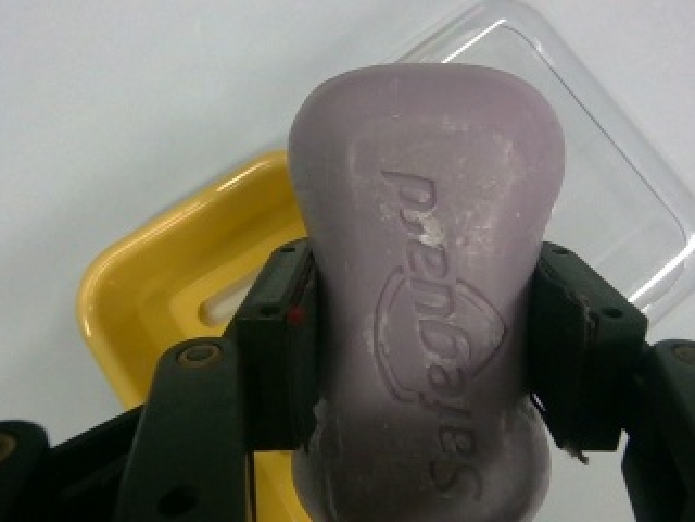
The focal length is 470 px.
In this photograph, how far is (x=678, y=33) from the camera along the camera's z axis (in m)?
0.182

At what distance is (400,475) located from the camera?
2.82 inches

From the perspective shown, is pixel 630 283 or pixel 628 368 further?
pixel 630 283

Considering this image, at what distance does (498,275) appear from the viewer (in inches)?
2.78

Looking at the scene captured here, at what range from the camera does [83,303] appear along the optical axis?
146mm

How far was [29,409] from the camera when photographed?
0.591 ft

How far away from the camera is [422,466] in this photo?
0.232 ft

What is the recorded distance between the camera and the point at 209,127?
0.615 ft

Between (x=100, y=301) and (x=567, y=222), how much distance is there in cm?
16.5

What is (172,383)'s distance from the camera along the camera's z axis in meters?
0.063

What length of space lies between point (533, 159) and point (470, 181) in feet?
0.037

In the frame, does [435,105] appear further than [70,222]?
No

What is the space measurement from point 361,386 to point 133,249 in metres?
0.104

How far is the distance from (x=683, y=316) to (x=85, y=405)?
22.8 cm

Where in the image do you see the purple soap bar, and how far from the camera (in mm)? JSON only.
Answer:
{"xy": [426, 316], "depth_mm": 70}

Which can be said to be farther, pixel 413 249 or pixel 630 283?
pixel 630 283

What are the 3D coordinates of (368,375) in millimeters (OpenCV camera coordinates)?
(3, 17, 72)

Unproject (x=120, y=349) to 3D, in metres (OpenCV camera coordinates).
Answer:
(-0.069, 0.027, 0.148)

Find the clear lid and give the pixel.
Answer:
(611, 196)
